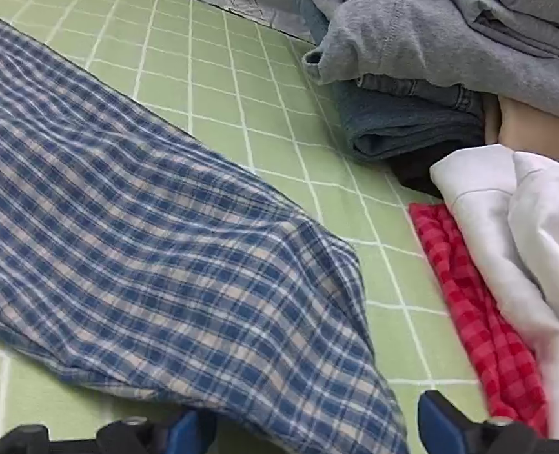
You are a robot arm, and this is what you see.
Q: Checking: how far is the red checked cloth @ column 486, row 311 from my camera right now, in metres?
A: The camera is 0.260 m from the red checked cloth @ column 486, row 311.
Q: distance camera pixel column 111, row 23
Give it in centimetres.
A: I'd estimate 36.3 cm.
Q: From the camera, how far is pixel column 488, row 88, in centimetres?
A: It's roughly 29.8 cm from the lens.
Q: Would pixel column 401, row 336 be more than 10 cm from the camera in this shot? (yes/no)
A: Yes.
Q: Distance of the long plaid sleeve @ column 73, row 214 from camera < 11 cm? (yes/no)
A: No.
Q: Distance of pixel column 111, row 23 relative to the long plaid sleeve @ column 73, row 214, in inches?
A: Roughly 10.2 in.
